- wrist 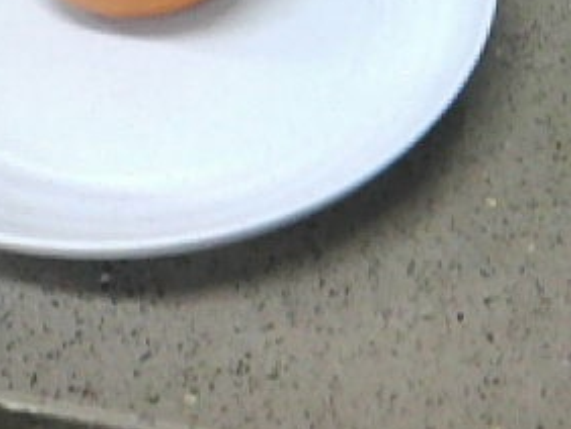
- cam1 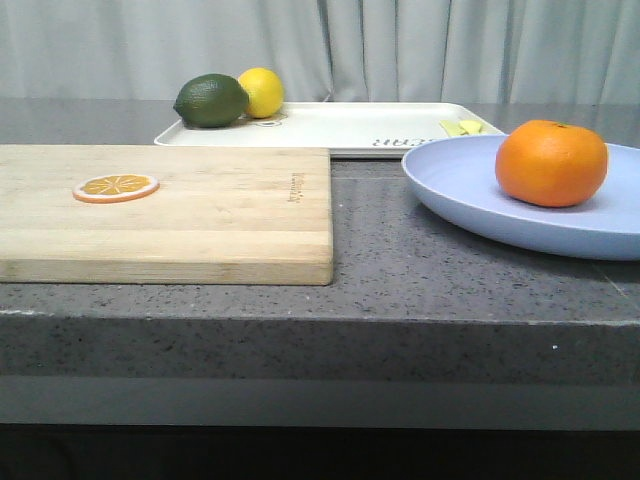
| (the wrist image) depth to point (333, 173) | 28.3cm. |
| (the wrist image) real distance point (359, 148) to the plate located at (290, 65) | 4.4cm. |
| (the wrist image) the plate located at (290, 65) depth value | 31.9cm. |
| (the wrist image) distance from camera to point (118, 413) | 26.1cm. |
